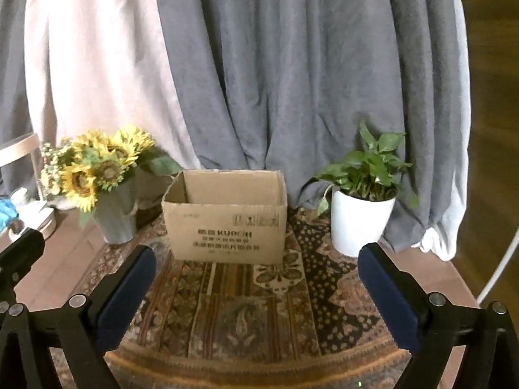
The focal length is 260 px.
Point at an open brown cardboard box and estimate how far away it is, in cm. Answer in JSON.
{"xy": [225, 218], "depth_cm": 44.3}
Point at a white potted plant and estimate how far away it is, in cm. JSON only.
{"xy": [366, 204], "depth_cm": 43.2}
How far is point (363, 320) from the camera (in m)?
0.352
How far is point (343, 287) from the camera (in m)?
0.430
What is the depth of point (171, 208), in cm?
44.0
